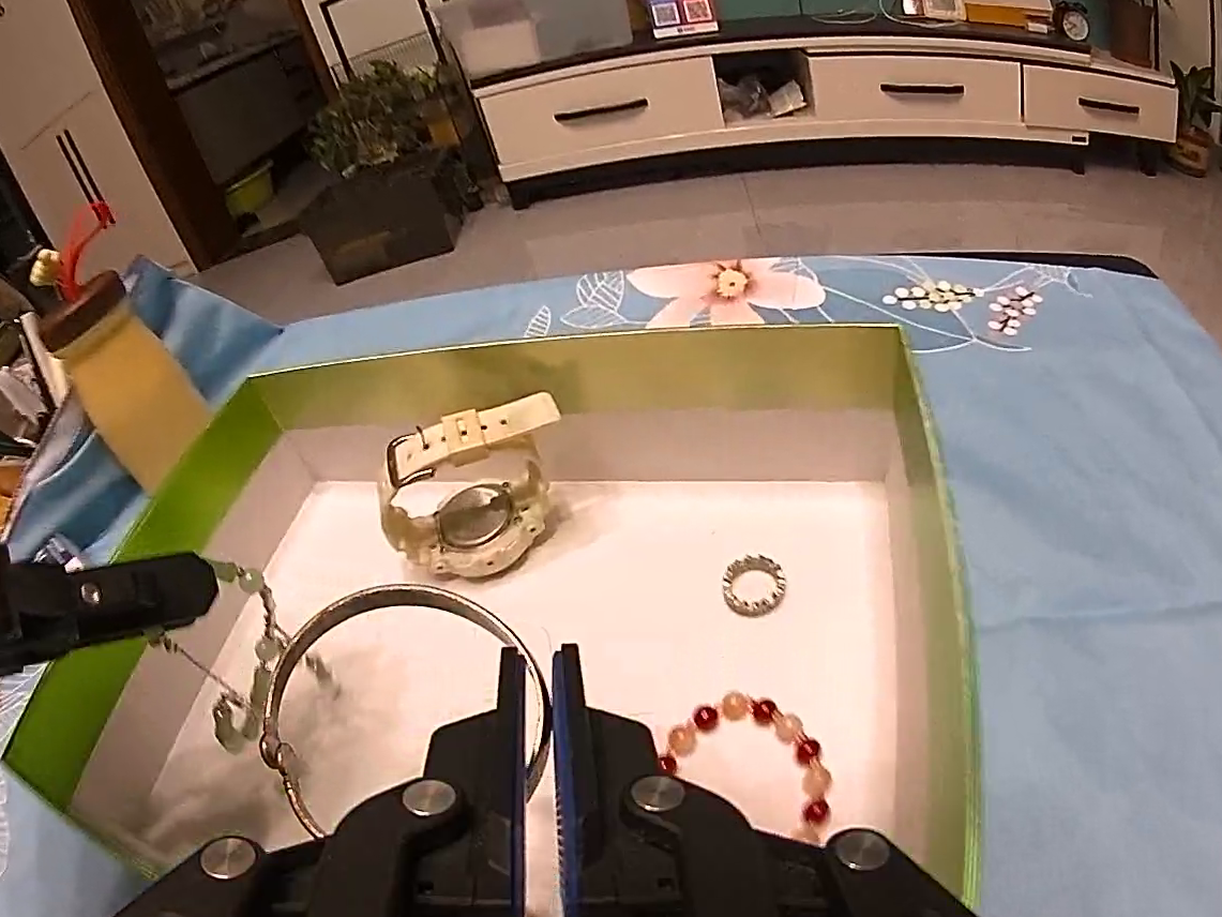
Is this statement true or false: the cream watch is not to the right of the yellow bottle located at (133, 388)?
False
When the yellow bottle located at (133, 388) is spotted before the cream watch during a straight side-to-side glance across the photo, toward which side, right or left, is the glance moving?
Right
